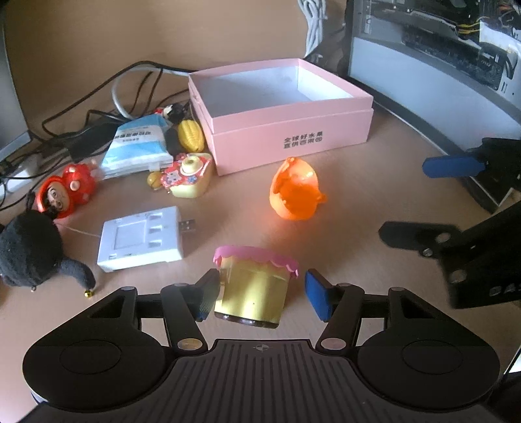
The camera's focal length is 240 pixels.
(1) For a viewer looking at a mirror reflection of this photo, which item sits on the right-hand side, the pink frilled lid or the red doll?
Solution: The red doll.
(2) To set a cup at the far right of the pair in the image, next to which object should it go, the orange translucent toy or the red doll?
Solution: The orange translucent toy.
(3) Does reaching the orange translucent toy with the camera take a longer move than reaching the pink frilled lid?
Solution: Yes.
